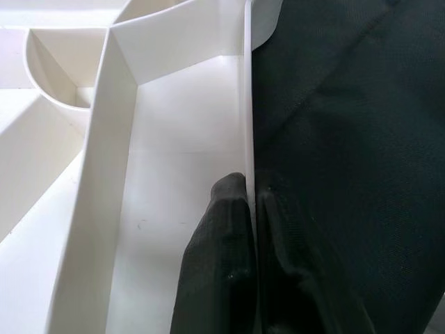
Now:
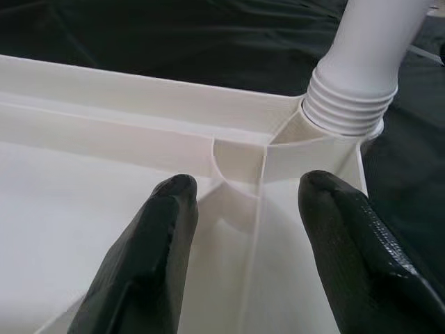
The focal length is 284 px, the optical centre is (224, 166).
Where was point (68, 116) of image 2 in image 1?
out of view
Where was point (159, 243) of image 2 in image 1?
on the gripper
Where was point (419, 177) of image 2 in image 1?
[347, 57]
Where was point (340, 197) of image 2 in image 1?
on the gripper
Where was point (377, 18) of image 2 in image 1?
out of view
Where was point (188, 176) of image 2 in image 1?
on the gripper
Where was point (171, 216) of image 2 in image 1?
on the gripper
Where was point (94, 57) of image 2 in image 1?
out of view
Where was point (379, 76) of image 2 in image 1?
out of view
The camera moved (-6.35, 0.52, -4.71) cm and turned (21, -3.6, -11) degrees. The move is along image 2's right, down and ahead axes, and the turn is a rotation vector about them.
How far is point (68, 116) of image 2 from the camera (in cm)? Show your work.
Same point in image 1: out of view, so can't triangulate
Estimated depth ≈ 18.5 cm
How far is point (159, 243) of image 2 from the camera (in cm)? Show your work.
Same point in image 1: it moves with the camera, so can't triangulate
Estimated depth ≈ 6.2 cm
